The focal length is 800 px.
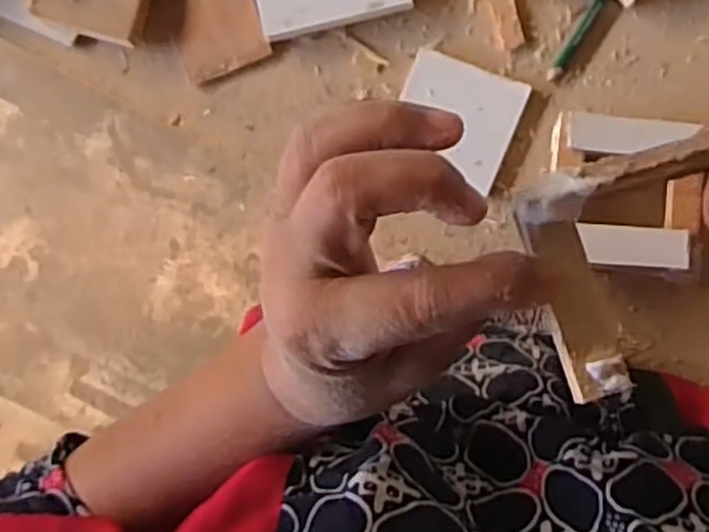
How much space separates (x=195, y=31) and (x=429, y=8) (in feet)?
0.532

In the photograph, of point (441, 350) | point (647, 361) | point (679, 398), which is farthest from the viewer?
point (647, 361)

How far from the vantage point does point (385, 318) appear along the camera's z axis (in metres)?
0.237

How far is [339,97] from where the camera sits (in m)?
0.551

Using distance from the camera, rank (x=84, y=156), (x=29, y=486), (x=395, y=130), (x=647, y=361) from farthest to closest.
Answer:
(x=84, y=156), (x=647, y=361), (x=29, y=486), (x=395, y=130)

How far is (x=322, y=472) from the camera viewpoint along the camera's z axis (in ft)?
1.040

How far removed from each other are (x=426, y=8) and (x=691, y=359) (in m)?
0.295

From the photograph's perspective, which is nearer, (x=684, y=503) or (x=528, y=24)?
(x=684, y=503)

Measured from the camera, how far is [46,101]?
1.461m

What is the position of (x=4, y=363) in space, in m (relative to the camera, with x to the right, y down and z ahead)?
(-0.639, 0.179, 1.502)

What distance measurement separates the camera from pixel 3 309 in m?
1.493

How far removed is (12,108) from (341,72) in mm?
1118

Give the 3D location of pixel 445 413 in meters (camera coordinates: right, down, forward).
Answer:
(0.042, 0.068, 0.364)

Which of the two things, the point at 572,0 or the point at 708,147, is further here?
the point at 572,0

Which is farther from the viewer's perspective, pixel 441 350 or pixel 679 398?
pixel 679 398

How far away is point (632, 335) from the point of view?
524 mm

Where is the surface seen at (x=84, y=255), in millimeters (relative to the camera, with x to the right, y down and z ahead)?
(-490, -20, 1483)

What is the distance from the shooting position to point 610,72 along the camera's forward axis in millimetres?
528

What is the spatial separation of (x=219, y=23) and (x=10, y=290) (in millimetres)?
1084

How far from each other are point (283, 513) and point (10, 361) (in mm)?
1340

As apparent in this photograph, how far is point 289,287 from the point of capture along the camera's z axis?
0.250m

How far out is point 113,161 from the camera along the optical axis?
147.3 centimetres
